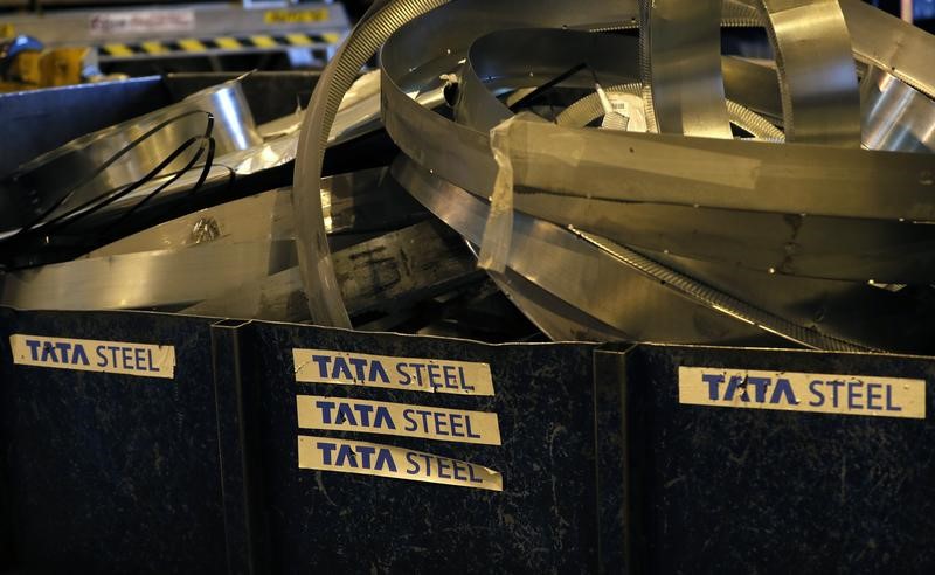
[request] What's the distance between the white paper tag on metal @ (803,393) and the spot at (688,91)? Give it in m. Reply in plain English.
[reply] About 0.51 m, straight-line.
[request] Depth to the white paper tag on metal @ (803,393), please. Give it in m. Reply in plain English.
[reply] About 1.70 m.
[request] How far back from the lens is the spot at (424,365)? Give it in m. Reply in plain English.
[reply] Close to 1.83 m.
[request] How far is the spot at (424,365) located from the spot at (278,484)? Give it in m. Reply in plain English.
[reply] About 0.23 m.
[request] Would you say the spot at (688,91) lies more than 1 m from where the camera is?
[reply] Yes
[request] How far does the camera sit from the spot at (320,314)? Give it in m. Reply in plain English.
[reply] 2.04 m or so.
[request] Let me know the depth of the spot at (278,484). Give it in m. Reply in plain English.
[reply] 1.94 m, roughly.
